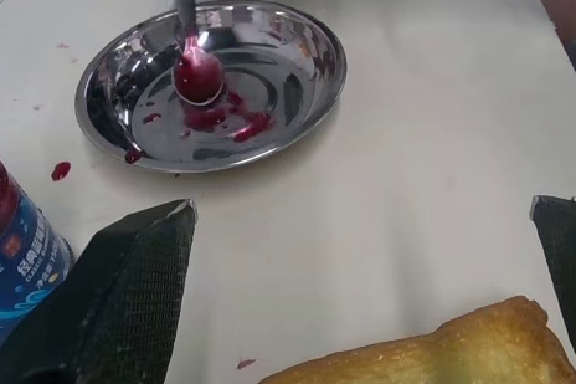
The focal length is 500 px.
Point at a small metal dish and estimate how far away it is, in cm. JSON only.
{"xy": [282, 59], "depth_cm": 28.8}
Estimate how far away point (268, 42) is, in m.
0.294
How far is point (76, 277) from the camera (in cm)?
6.7
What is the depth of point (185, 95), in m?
0.271
